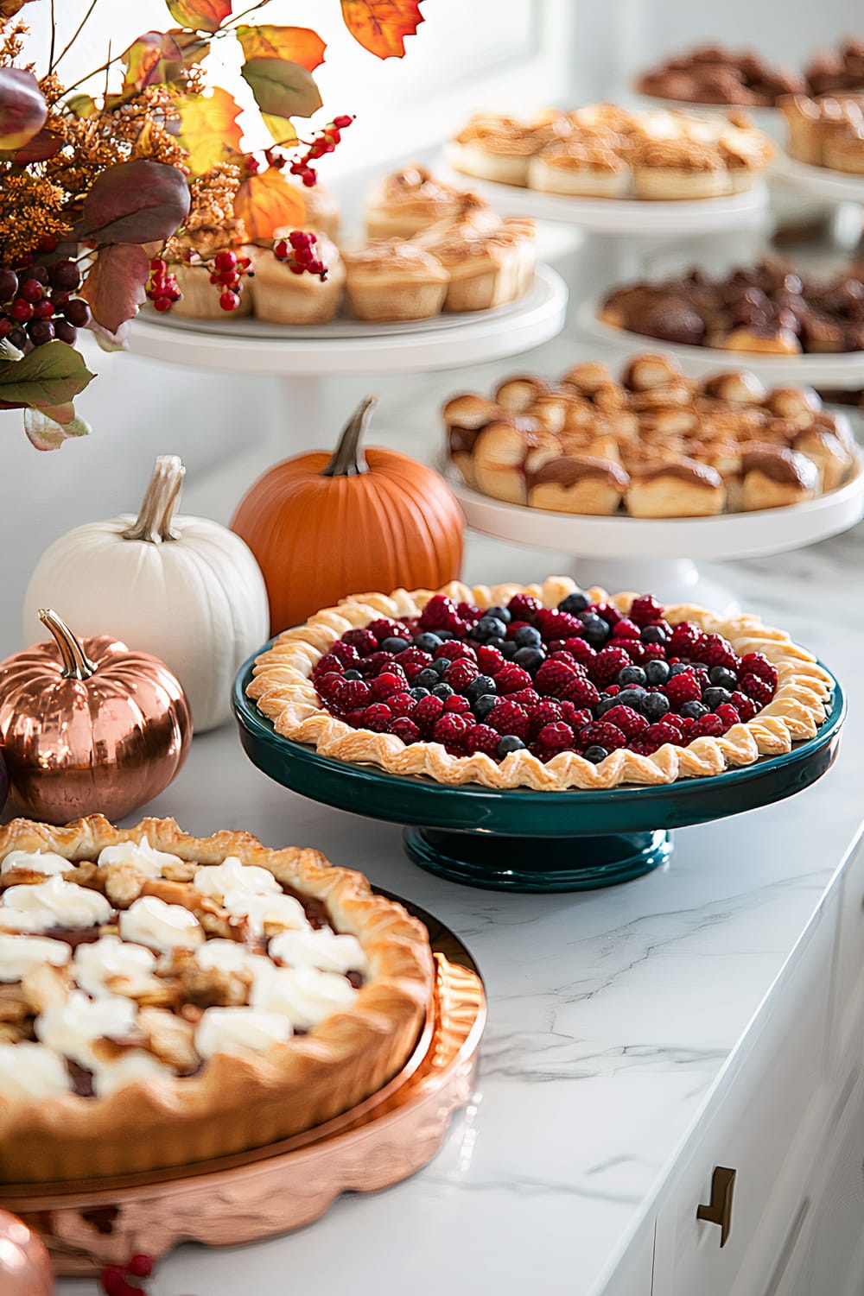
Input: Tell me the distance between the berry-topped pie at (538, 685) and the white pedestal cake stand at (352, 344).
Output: It's about 0.31m.
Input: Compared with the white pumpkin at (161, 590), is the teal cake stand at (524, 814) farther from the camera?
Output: No.
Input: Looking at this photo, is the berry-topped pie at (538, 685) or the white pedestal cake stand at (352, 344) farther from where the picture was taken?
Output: The white pedestal cake stand, by depth.
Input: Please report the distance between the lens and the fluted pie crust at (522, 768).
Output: It's 1.14m away.
